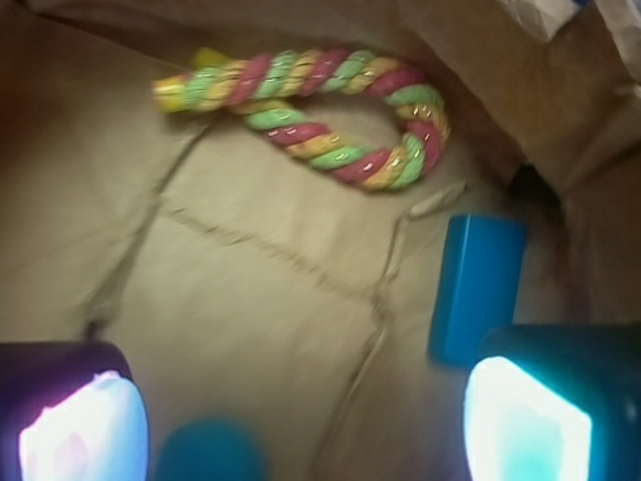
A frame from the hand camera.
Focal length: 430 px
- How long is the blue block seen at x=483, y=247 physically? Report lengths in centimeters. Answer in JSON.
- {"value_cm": 6.3}
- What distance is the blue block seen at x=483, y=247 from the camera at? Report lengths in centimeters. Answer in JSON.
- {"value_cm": 18.2}
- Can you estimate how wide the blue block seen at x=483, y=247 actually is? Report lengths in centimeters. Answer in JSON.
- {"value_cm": 3.2}
